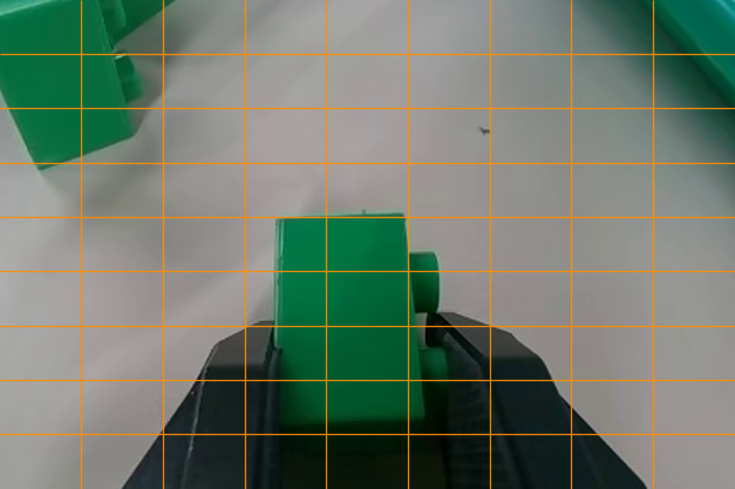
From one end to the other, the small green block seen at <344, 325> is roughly 3.2 centimetres.
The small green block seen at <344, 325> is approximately 1.8 centimetres in width.
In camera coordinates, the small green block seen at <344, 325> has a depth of 8.7 centimetres.
